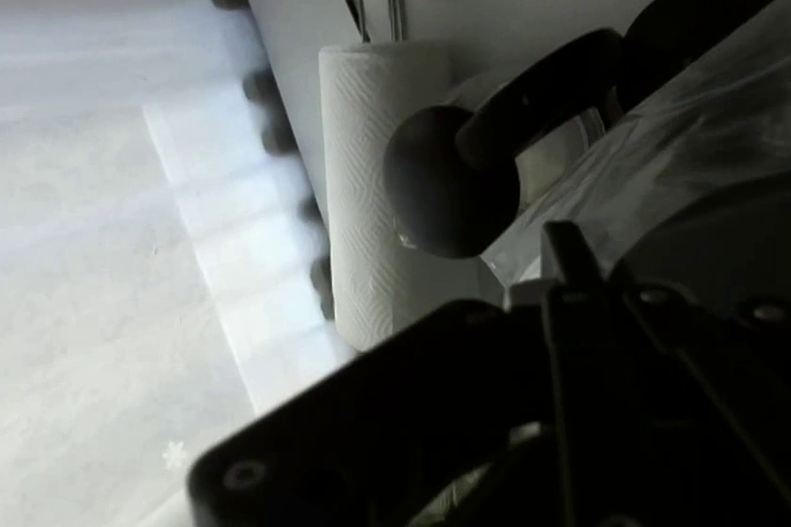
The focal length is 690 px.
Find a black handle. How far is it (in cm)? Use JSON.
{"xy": [568, 81], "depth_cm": 48.5}
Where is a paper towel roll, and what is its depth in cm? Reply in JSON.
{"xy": [383, 78], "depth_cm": 61.7}
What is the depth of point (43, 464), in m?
0.528
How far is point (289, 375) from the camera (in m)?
0.740
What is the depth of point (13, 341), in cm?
53.3
